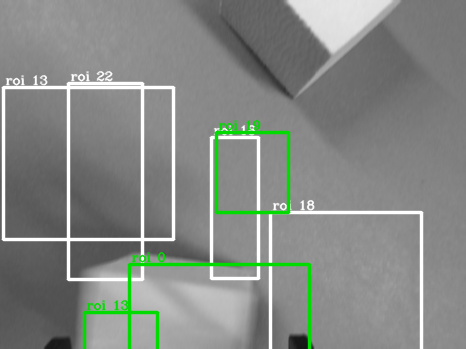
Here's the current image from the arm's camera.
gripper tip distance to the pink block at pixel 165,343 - 0.036 meters
